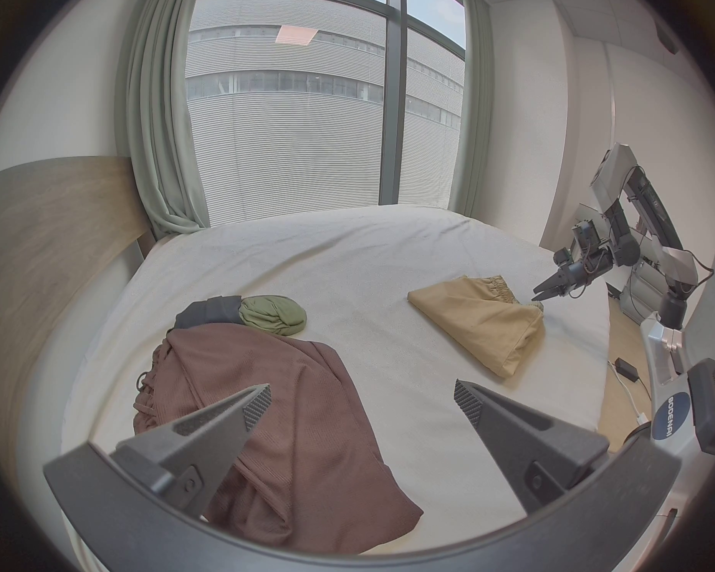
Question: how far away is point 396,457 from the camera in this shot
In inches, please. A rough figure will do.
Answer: 7

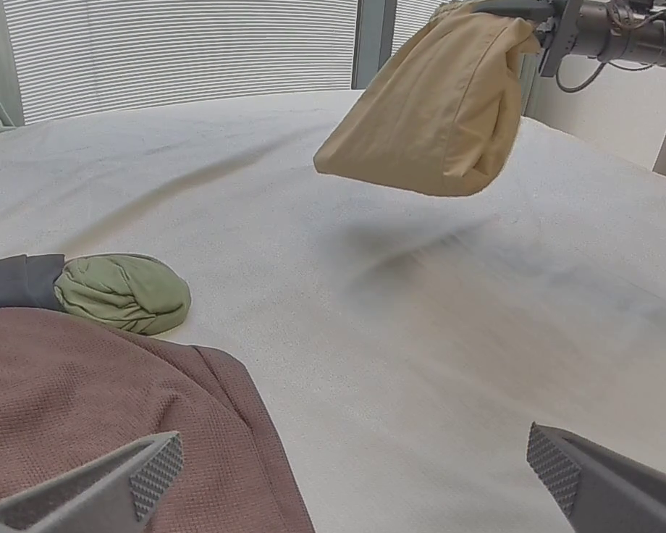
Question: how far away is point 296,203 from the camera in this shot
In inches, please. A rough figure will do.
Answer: 21

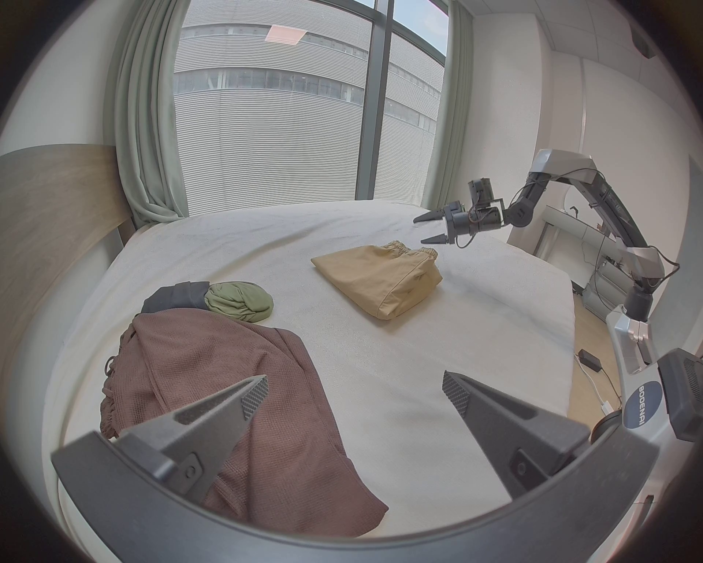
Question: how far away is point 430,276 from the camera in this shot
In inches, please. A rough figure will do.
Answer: 16

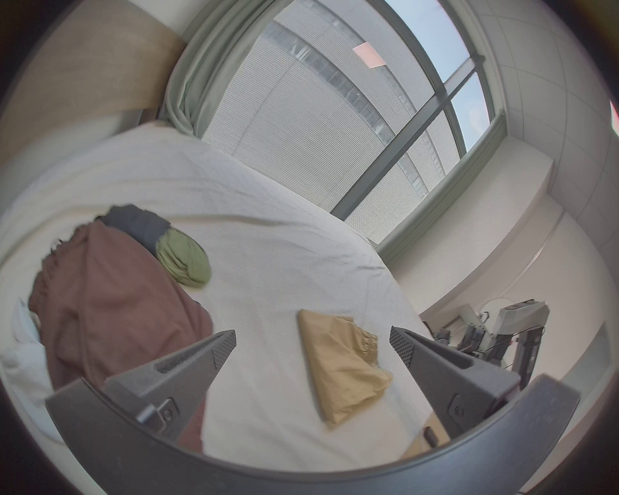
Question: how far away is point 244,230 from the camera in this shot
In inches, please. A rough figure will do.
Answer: 20

